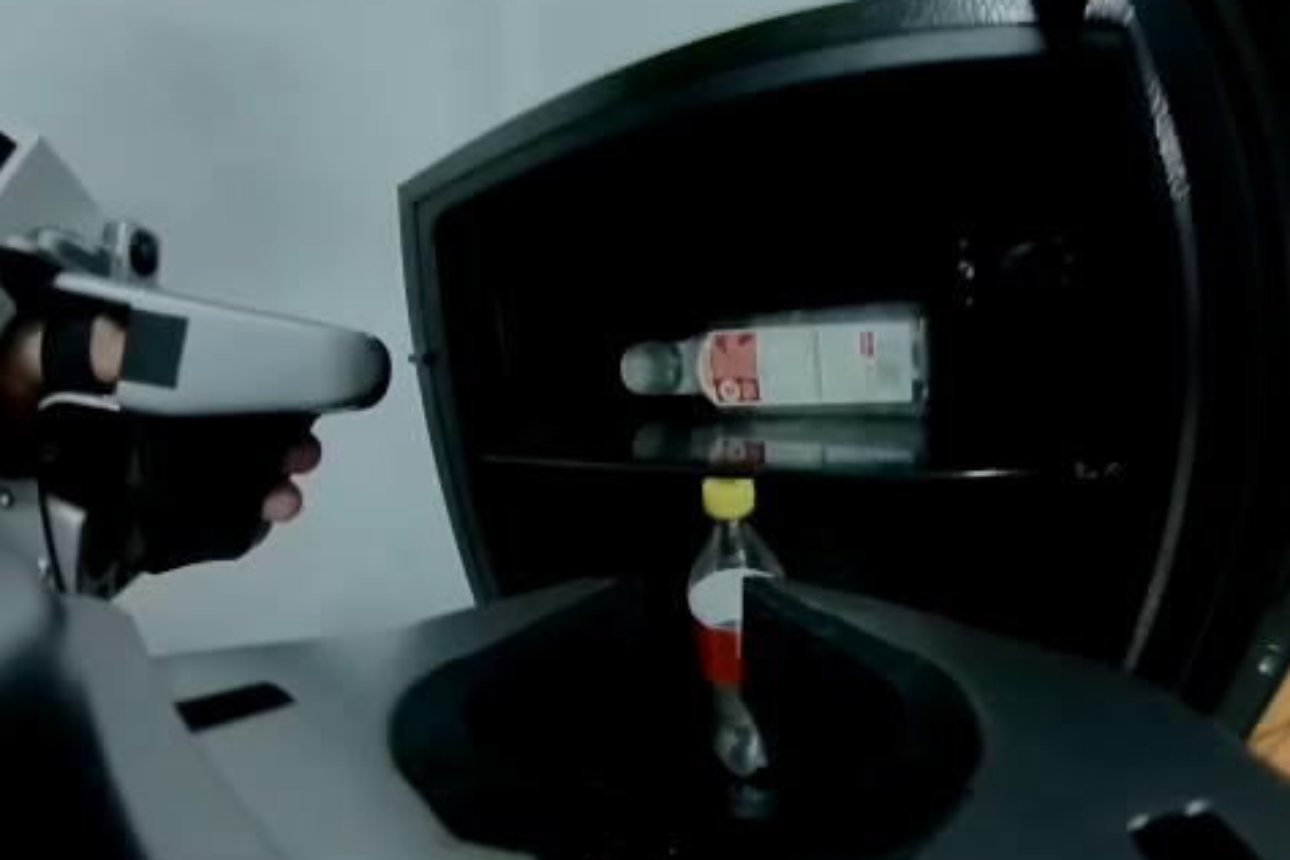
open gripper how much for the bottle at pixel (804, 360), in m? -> Something like 0.051 m.
